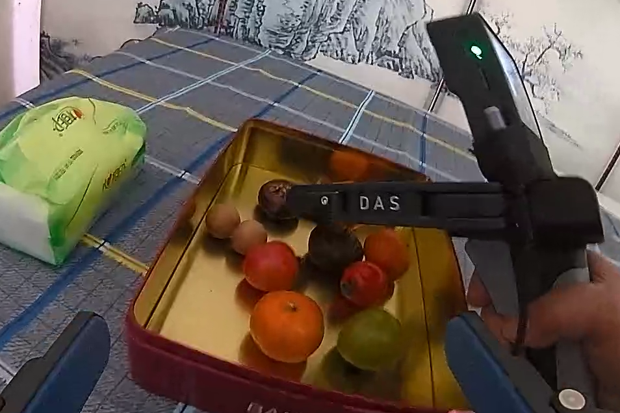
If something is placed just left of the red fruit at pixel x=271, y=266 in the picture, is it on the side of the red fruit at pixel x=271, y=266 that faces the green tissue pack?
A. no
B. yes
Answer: B. yes
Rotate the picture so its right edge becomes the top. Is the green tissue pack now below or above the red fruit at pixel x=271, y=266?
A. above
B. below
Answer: B. below
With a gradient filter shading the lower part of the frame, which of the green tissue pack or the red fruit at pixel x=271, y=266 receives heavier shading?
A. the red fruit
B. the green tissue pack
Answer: A. the red fruit
